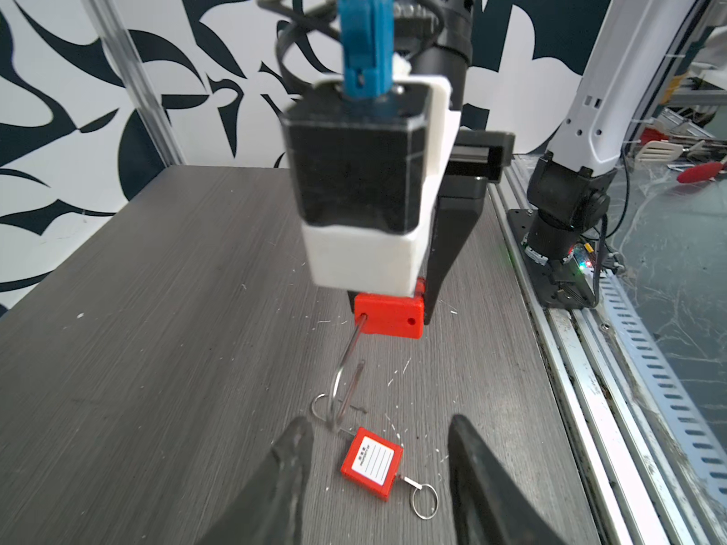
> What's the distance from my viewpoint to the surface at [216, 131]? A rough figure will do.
718 mm.
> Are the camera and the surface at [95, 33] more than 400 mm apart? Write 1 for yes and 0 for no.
1
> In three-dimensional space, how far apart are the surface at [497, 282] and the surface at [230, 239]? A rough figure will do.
436 mm.
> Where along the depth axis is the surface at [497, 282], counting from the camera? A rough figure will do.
430 mm.
